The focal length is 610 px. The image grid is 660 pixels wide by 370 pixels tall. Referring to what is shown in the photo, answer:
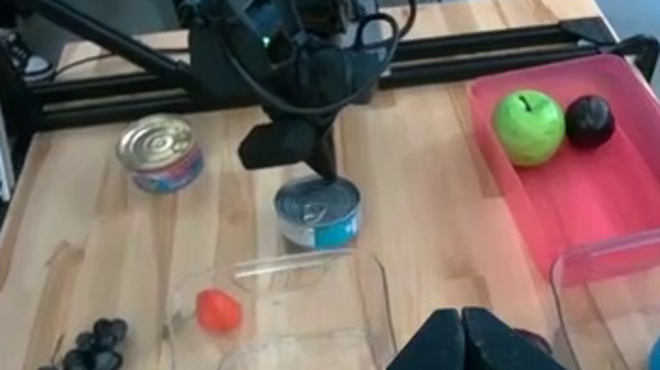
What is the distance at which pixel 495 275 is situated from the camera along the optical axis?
0.577 metres

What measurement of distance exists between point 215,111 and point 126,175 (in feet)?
0.445

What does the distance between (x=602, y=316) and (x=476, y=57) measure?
15.54 inches

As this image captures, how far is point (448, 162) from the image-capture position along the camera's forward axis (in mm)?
692

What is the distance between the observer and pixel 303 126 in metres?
0.561

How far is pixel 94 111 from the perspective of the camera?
0.801 m

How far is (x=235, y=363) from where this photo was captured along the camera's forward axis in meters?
0.551

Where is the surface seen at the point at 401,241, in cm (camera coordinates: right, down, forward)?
(7.4, 5.8, 62.2)

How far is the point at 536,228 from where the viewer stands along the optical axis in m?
0.563

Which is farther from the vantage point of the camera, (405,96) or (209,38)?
(405,96)

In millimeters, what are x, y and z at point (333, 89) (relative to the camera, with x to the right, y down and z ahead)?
(6, -85, 561)

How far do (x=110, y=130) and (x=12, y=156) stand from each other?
111mm

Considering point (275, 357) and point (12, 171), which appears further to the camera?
point (12, 171)

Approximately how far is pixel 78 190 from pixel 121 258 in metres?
0.123

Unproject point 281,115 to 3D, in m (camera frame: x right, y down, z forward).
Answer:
(-0.042, -0.063, 0.583)

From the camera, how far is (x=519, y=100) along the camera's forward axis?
24.91 inches

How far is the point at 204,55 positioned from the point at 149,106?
0.323 meters

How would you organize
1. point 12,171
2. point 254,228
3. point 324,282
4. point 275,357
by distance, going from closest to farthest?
point 275,357 → point 324,282 → point 254,228 → point 12,171

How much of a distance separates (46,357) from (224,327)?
16.4 cm

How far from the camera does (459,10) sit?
892mm

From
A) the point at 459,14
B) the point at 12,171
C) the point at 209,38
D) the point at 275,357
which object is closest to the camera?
the point at 209,38

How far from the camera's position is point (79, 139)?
789 millimetres

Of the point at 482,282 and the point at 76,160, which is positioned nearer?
the point at 482,282
